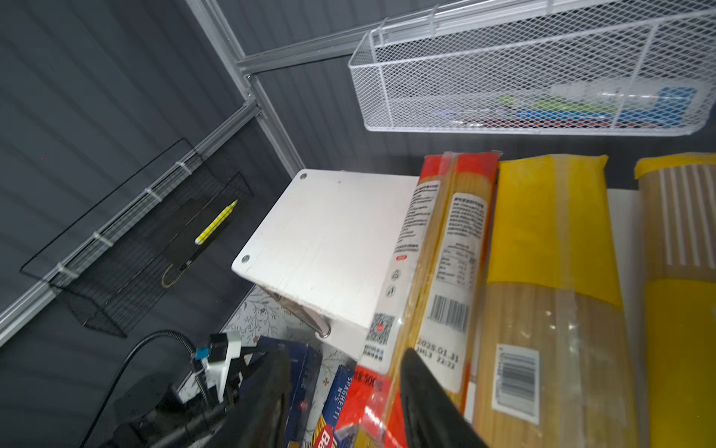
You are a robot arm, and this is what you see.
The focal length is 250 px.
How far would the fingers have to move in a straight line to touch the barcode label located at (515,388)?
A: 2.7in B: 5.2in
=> B
